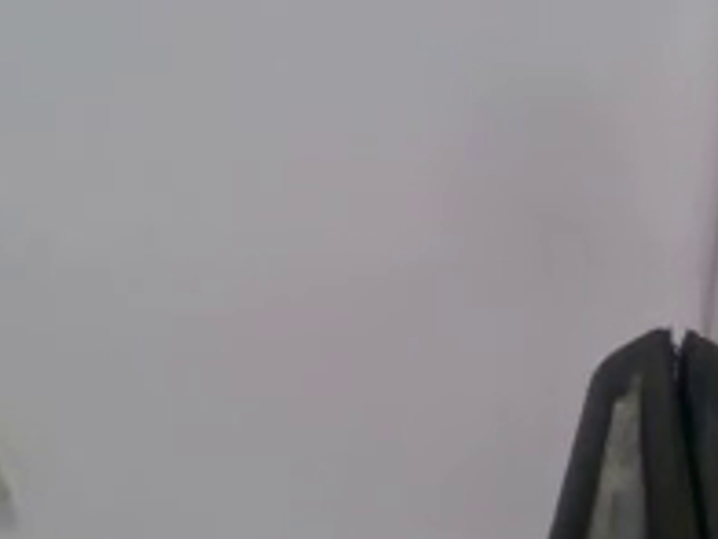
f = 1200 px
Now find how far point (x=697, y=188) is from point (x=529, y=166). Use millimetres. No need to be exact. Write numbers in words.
one hundred four millimetres
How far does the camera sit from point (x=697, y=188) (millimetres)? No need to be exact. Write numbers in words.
seven hundred twenty-one millimetres
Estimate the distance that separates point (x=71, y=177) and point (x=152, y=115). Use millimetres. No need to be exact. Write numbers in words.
sixty-seven millimetres
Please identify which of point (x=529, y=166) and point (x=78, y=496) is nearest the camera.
point (x=529, y=166)
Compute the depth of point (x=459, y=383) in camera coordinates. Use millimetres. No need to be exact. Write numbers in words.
eight hundred twenty-seven millimetres
